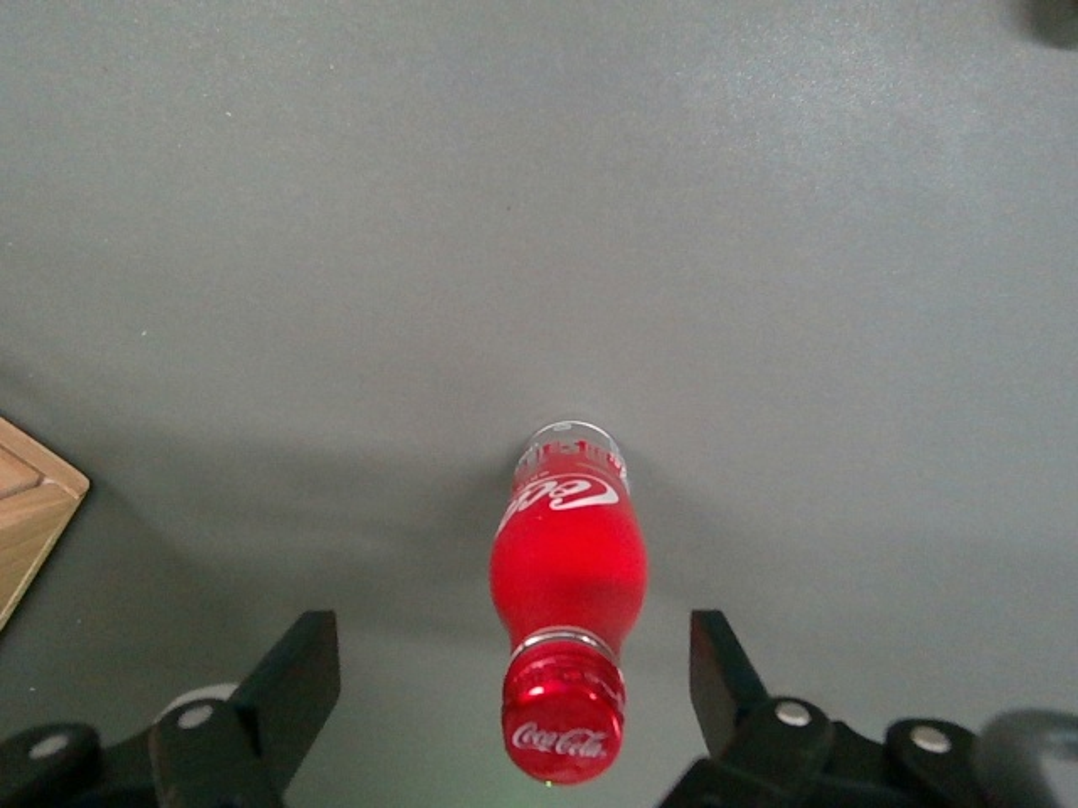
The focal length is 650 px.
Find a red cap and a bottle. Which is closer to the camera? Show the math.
Red cap: pixel (563, 694), depth ~ 13.9 cm
Bottle: pixel (566, 556), depth ~ 18.7 cm
Compare the depths: 13.9 < 18.7
Answer: red cap
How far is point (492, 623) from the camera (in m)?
0.338
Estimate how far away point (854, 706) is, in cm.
34.1
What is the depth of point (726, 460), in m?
0.315
